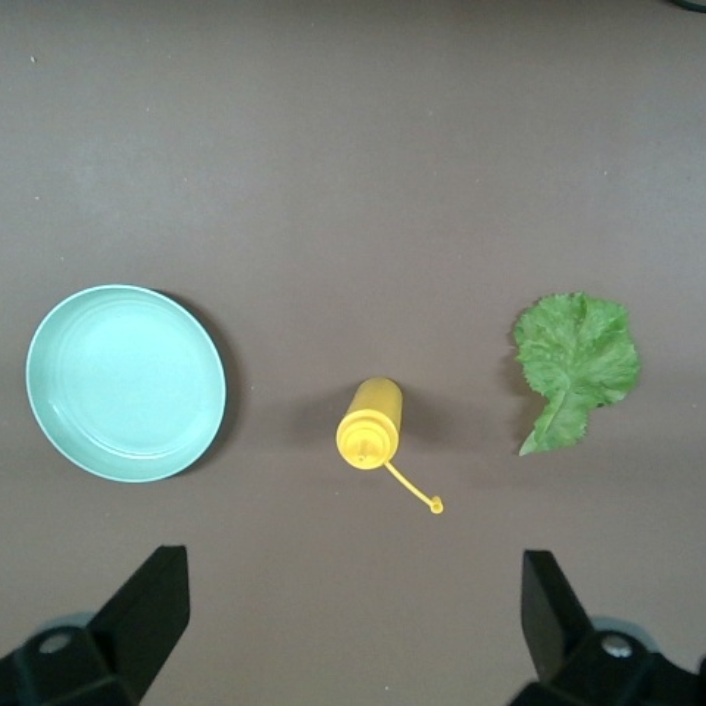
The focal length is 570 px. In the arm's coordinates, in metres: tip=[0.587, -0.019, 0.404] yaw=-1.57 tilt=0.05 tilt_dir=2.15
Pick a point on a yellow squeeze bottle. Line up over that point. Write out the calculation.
Yellow squeeze bottle: at (369, 427)
Where the gripper would land: (399, 357)
Error right in the image ≈ -0.019 m
Error up in the image ≈ -0.031 m
Image right, in the arm's axes = (cos(yaw), sin(yaw)) = (cos(-1.57), sin(-1.57)) = (0.001, -1.000)
Image up, in the arm's axes = (-sin(yaw), cos(yaw)) = (1.000, 0.001)
Move = error right × image right + error up × image up = -0.019 × (0.001, -1.000) + (-0.031) × (1.000, 0.001) = (-0.031, 0.019) m
New position = tip + move = (0.587, -0.019) + (-0.031, 0.019) = (0.556, 0.000) m
Distance to move = √((-0.031)² + 0.019²) = 0.036 m
Lined up before the move (within 0.02 m)? 0.036 ≥ 0.02, so no
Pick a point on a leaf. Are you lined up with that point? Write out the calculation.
Leaf: at (578, 356)
Where the gripper would land: (399, 357)
Error right in the image ≈ 0.173 m
Error up in the image ≈ 0.002 m
Image right, in the arm's axes = (cos(yaw), sin(yaw)) = (cos(-1.57), sin(-1.57)) = (0.001, -1.000)
Image up, in the arm's axes = (-sin(yaw), cos(yaw)) = (1.000, 0.001)
Move = error right × image right + error up × image up = 0.173 × (0.001, -1.000) + 0.002 × (1.000, 0.001) = (0.002, -0.173) m
New position = tip + move = (0.587, -0.019) + (0.002, -0.173) = (0.589, -0.192) m
Distance to move = √(0.002² + (-0.173)²) = 0.173 m
Lined up (within 0.02 m)? 0.173 ≥ 0.02, so no
